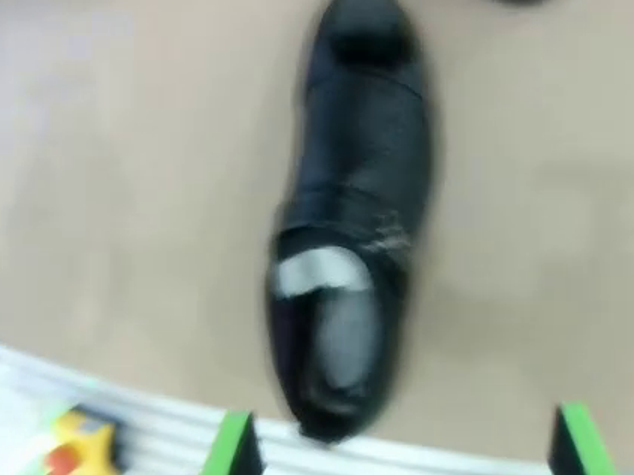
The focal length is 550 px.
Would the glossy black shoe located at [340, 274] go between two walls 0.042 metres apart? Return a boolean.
False
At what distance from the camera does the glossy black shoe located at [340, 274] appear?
Approximately 27.2 centimetres
